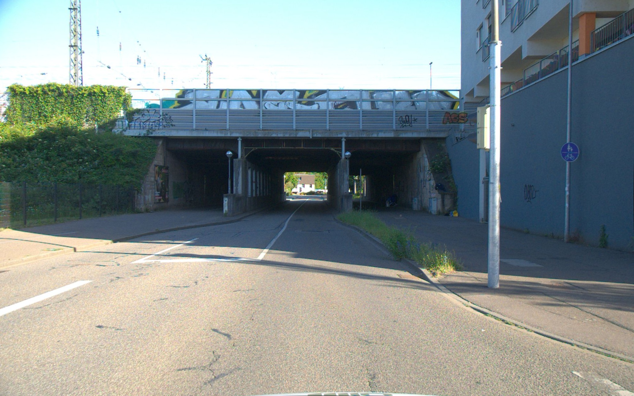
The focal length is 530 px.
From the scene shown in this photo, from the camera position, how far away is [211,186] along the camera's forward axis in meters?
59.0

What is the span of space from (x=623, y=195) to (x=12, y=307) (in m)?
14.8

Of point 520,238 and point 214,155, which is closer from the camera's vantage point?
point 520,238

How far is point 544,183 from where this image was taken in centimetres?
1988

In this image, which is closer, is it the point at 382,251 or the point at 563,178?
the point at 382,251

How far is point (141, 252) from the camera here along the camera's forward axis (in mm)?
15001

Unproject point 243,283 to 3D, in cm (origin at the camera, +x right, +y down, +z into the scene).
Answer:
(-137, 149, 933)

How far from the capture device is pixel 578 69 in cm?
1742

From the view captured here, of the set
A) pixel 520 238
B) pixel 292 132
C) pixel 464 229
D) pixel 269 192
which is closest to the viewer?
pixel 520 238

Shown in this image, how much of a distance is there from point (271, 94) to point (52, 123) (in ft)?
49.7

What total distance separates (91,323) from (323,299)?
3290 mm

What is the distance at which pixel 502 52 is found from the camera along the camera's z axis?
9504 mm

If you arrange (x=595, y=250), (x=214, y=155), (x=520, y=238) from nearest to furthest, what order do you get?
1. (x=595, y=250)
2. (x=520, y=238)
3. (x=214, y=155)

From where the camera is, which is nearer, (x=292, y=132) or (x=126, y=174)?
(x=126, y=174)

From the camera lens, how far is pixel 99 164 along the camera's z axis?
117ft

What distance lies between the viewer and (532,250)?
14695 millimetres

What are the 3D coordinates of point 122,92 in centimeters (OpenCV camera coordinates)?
(-1492, -728, 3984)

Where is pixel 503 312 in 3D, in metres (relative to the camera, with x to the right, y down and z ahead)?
(2.62, 1.62, 7.71)

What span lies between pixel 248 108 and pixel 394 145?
11.6m

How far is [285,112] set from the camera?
40.1 metres

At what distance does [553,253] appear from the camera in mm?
14076

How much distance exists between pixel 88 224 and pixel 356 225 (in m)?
12.5

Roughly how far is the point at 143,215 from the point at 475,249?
2314 cm
